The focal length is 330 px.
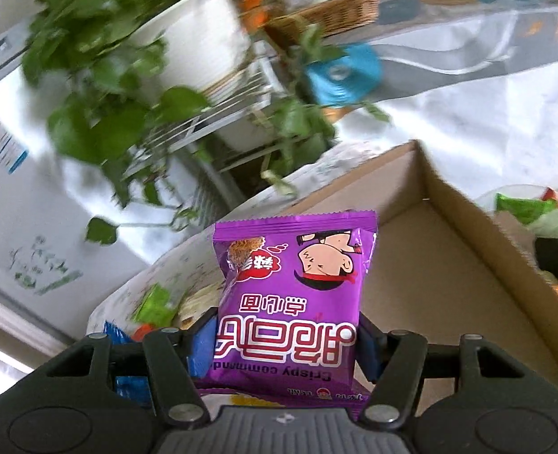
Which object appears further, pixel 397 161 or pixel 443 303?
pixel 397 161

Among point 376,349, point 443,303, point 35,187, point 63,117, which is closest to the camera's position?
point 376,349

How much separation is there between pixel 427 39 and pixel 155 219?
520mm

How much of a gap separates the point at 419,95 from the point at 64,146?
0.472m

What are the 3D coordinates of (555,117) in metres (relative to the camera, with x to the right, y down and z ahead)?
(0.490, -0.202, 0.413)

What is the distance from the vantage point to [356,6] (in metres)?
0.398

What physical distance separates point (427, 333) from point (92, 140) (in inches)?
14.73

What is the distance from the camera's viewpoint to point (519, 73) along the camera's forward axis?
37.2 cm

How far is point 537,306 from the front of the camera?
0.193 meters

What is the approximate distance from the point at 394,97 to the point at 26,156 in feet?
1.715

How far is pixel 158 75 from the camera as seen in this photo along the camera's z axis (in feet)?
1.089

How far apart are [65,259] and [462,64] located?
2.350ft

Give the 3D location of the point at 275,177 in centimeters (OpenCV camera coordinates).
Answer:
(-0.4, -6.3, 42.1)

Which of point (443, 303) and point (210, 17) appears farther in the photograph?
point (210, 17)

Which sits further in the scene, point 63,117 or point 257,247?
point 63,117

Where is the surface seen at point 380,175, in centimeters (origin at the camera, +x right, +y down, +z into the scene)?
(9.6, -4.9, 30.5)

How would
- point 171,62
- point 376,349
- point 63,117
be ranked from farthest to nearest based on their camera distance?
1. point 171,62
2. point 63,117
3. point 376,349

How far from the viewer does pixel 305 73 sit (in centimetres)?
41.8

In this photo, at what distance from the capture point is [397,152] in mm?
296

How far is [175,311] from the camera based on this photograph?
1.369 ft

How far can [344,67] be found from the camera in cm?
40.9

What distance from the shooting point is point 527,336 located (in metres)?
0.204

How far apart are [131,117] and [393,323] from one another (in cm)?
34.2
